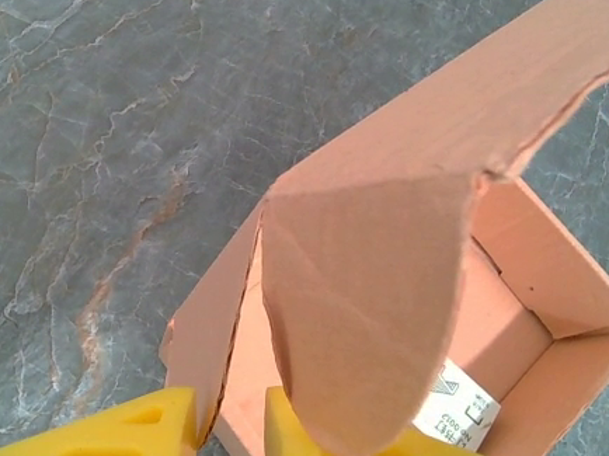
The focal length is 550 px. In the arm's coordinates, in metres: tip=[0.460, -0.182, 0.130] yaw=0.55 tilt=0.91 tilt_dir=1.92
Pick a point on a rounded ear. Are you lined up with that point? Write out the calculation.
Rounded ear: at (371, 291)
Where the gripper would land if it went straight down: (230, 411)
Offset right in the image ≈ 0.004 m
Offset up in the image ≈ 0.008 m
Image right, in the arm's axes = (cos(yaw), sin(yaw)) = (cos(0.55), sin(0.55)) = (0.853, 0.523)
Image up, in the arm's axes = (-sin(yaw), cos(yaw)) = (-0.523, 0.853)
Move = offset right · image right + offset up · image up = 0.004 · (0.853, 0.523) + 0.008 · (-0.523, 0.853) = (-0.001, 0.009) m
New position = tip + move = (0.460, -0.182) + (-0.001, 0.009) = (0.459, -0.173) m
Length of the move = √((-0.001)² + 0.009²) = 0.009 m
Lined up (within 0.02 m)? 0.009 < 0.02, so yes
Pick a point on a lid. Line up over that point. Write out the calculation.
Lid: at (567, 52)
Where the gripper would land if it went straight down: (230, 411)
Offset right in the image ≈ 0.025 m
Offset up in the image ≈ 0.033 m
Image right, in the arm's axes = (cos(yaw), sin(yaw)) = (cos(0.55), sin(0.55)) = (0.853, 0.523)
Image up, in the arm's axes = (-sin(yaw), cos(yaw)) = (-0.523, 0.853)
Move = offset right · image right + offset up · image up = 0.025 · (0.853, 0.523) + 0.033 · (-0.523, 0.853) = (0.004, 0.041) m
New position = tip + move = (0.460, -0.182) + (0.004, 0.041) = (0.464, -0.141) m
Length of the move = √(0.004² + 0.041²) = 0.041 m
Lined up already (within 0.02 m)? 0.041 ≥ 0.02, so no
